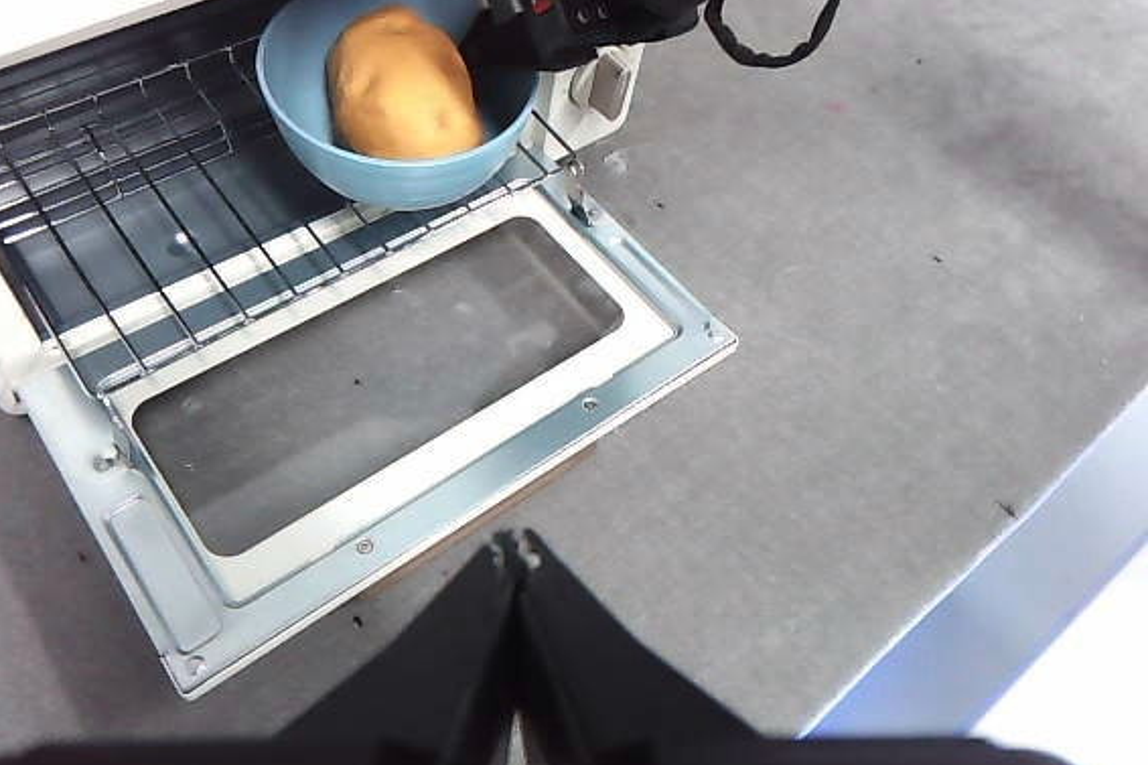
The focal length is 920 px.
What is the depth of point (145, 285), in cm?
42.4
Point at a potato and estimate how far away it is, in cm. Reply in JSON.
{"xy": [402, 84], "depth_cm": 39.2}
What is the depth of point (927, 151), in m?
0.591
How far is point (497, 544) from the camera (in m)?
0.122
